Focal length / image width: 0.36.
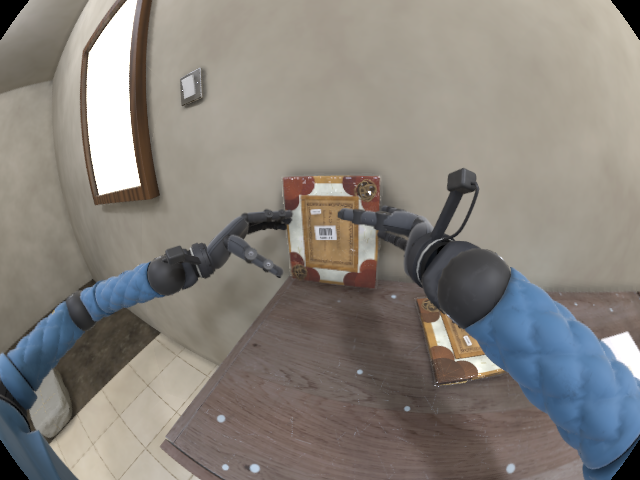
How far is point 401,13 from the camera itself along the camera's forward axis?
243mm

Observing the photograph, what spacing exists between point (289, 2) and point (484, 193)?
552 mm

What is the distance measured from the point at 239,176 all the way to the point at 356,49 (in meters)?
0.38

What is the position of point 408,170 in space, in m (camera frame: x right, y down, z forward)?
(0.161, -0.127, 0.379)

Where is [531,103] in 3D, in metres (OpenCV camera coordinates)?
(0.388, -0.251, 0.231)

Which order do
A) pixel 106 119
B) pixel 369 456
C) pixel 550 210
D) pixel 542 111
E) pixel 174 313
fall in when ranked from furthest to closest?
pixel 174 313 > pixel 106 119 > pixel 550 210 > pixel 542 111 > pixel 369 456

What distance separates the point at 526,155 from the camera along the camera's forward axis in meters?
0.28

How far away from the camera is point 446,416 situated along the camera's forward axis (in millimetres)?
198

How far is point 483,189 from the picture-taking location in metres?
0.34

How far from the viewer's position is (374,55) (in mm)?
303

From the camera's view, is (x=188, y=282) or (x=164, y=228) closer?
(x=188, y=282)

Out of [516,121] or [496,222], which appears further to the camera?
[496,222]

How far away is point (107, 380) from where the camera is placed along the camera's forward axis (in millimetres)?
815

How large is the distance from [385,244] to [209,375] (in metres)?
1.23

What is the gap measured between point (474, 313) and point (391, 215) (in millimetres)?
174

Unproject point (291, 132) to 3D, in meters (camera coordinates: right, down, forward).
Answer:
(-0.057, -0.215, 0.418)

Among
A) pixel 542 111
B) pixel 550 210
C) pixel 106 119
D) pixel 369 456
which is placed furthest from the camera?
pixel 106 119

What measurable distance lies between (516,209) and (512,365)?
1.222 feet

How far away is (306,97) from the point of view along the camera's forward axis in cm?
37.7

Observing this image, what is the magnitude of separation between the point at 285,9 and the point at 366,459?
2.451ft

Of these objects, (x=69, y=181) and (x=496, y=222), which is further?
(x=69, y=181)

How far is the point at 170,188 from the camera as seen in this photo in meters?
0.60

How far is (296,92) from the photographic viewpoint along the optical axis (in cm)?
37.7
